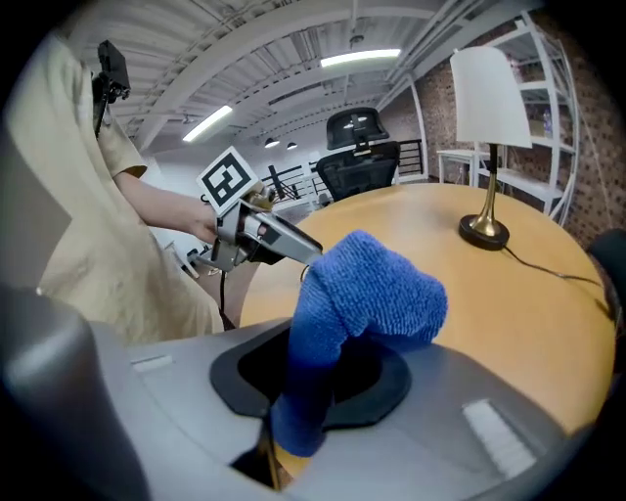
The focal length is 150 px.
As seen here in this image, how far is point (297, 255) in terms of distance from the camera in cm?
18.9

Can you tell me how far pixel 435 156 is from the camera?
2.41 metres

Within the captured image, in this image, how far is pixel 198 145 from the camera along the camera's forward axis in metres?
3.03

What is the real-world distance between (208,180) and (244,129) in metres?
5.71

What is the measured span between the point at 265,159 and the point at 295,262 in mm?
5259

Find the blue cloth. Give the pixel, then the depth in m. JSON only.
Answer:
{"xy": [377, 289], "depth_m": 0.070}

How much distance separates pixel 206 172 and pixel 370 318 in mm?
228

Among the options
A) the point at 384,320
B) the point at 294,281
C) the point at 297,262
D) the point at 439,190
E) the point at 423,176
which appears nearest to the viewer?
the point at 384,320

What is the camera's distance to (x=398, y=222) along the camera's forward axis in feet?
1.33

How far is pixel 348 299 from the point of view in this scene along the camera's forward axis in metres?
0.07

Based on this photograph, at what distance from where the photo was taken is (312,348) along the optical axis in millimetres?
72

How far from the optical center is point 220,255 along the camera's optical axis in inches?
7.56

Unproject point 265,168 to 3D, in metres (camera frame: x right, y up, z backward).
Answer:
(-1.648, 2.616, -4.510)

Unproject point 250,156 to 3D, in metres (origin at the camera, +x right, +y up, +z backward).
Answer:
(-2.174, 3.091, -4.362)

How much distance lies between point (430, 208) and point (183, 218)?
63.9cm

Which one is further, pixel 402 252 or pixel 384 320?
pixel 402 252

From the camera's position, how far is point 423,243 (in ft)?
0.98

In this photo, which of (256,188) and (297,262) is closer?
(256,188)
